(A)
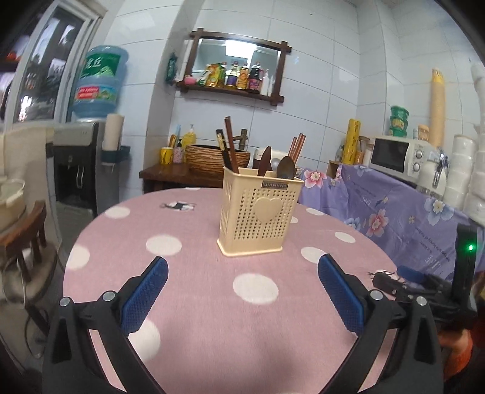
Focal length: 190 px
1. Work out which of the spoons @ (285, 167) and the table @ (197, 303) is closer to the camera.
table
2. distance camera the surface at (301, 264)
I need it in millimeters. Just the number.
347
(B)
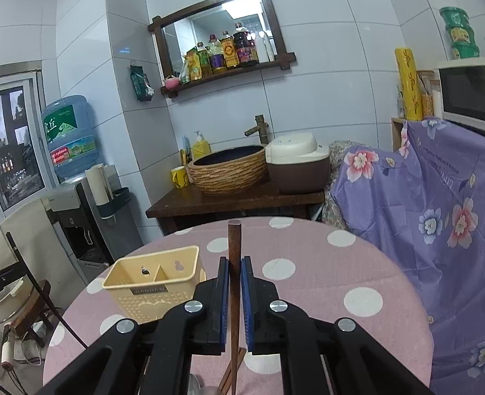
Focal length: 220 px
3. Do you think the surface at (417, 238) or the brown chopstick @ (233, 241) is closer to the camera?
brown chopstick @ (233, 241)
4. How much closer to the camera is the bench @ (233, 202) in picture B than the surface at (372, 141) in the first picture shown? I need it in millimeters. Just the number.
182
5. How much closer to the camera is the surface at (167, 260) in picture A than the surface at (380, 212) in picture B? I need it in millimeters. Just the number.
363
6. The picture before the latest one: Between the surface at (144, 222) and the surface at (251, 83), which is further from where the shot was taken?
surface at (251, 83)
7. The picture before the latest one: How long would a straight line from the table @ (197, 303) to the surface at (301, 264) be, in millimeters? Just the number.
219
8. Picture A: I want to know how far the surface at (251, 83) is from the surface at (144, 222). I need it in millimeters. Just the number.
1114
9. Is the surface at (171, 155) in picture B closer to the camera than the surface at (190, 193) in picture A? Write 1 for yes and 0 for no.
0
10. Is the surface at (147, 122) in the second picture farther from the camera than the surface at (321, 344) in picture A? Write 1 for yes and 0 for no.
1
